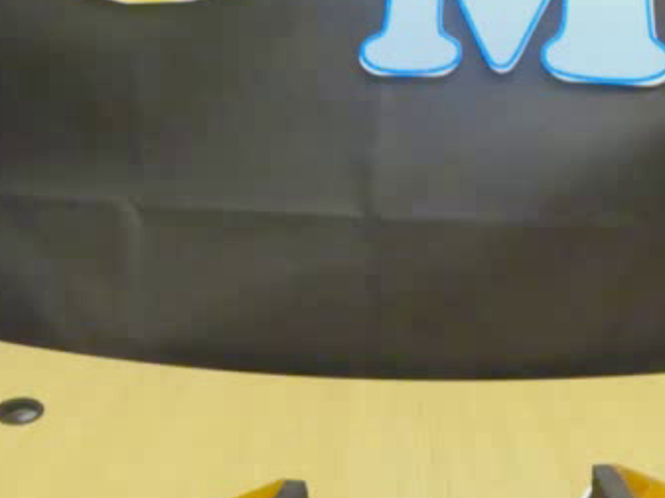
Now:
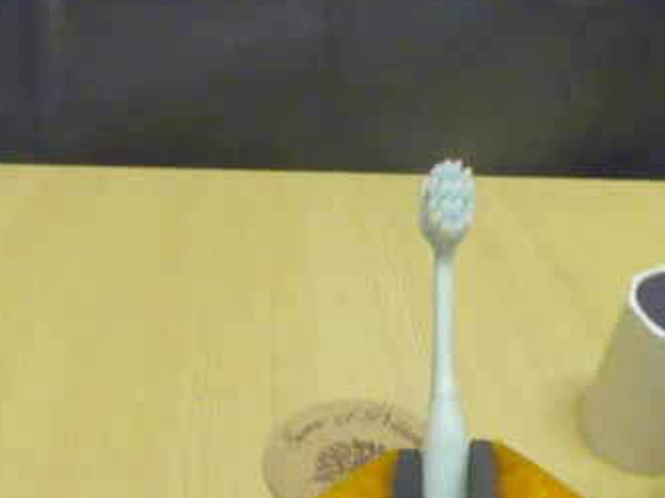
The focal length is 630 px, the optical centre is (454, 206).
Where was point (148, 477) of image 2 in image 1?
out of view
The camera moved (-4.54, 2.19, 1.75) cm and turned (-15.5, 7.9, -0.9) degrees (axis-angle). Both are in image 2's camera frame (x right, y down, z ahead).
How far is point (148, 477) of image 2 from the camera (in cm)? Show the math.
Match in image 1: out of view, so can't triangulate
Estimated depth ~ 24.7 cm
